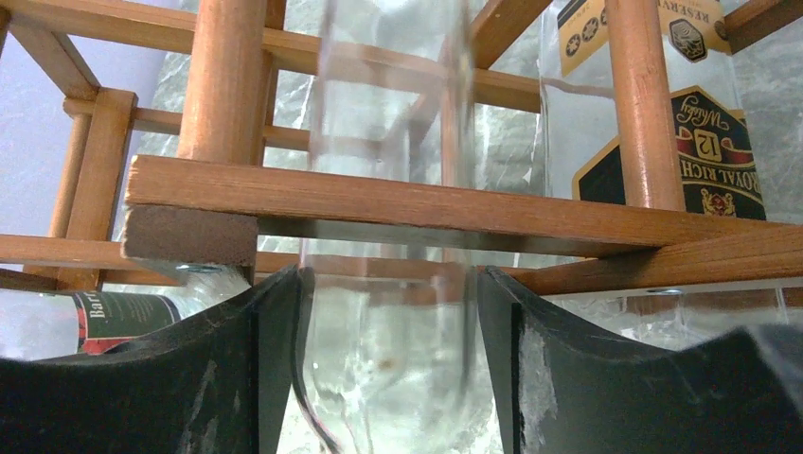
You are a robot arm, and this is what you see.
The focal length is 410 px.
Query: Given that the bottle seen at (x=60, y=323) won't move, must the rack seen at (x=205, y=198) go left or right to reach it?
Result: left
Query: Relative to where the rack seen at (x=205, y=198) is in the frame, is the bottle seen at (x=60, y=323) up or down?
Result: down
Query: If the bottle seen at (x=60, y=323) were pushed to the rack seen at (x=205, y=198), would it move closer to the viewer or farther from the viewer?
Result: closer
